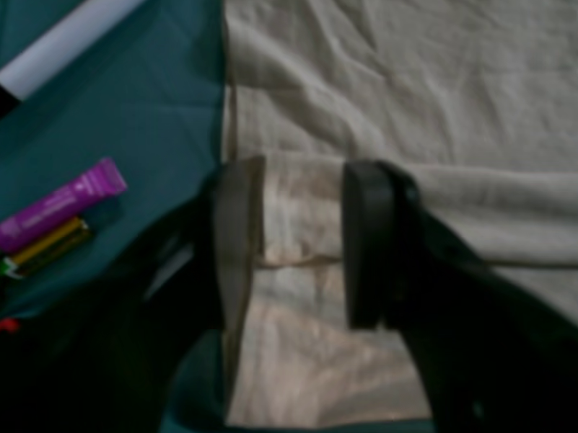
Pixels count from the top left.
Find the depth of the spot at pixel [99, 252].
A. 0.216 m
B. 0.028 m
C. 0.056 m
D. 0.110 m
A. 0.216 m
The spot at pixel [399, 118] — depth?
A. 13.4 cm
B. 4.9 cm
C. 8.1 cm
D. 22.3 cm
D. 22.3 cm
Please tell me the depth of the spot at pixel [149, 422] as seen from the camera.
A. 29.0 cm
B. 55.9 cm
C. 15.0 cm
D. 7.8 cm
D. 7.8 cm
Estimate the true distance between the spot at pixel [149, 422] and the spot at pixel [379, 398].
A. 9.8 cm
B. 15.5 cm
B. 15.5 cm
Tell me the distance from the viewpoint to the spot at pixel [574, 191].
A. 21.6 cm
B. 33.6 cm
A. 21.6 cm
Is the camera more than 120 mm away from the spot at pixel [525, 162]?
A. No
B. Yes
B. Yes
